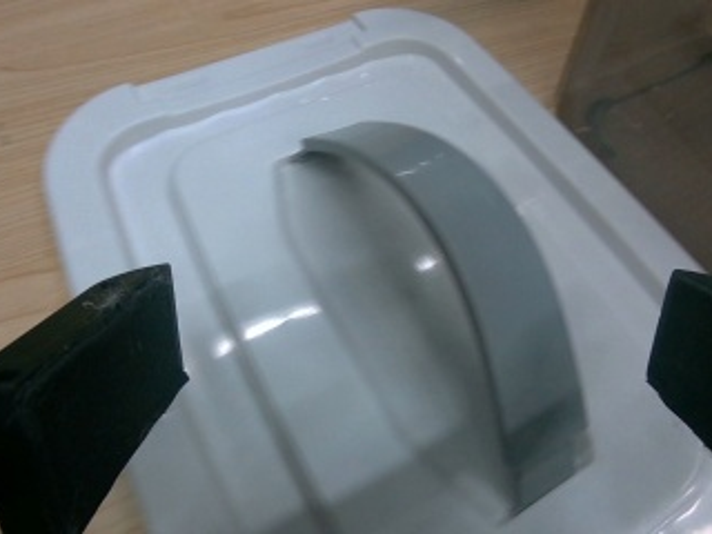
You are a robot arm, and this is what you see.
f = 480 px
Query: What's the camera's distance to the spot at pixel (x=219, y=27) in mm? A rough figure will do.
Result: 212 mm.
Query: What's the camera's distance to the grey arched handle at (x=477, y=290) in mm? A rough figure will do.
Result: 106 mm.
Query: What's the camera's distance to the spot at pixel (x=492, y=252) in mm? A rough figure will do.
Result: 110 mm.
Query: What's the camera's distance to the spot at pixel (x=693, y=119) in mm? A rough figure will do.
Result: 196 mm.
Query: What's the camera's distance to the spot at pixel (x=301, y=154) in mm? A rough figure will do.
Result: 179 mm.
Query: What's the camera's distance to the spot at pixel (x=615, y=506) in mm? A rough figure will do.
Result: 125 mm.
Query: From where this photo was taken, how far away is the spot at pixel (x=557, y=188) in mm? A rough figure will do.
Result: 174 mm.
